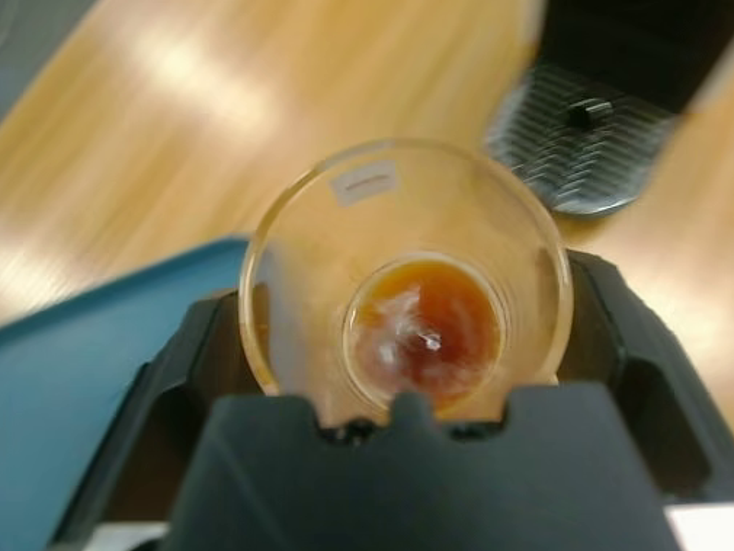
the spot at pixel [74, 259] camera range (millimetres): 293
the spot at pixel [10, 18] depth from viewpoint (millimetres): 1589
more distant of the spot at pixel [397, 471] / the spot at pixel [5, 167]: spot at pixel [5, 167]
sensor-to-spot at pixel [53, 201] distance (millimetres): 311
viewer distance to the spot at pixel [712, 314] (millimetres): 204
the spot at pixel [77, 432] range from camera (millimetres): 256
